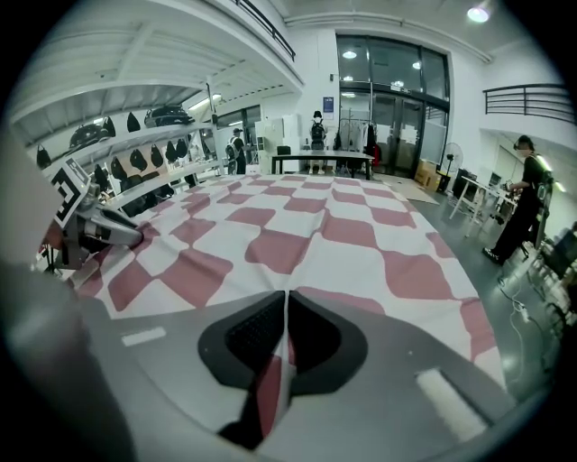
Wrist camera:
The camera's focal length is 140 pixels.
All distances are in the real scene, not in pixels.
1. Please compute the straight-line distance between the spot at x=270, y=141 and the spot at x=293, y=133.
0.72 m
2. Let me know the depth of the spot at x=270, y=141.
3.60 m
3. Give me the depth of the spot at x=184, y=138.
1.28 m
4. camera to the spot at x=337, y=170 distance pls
3.78 m
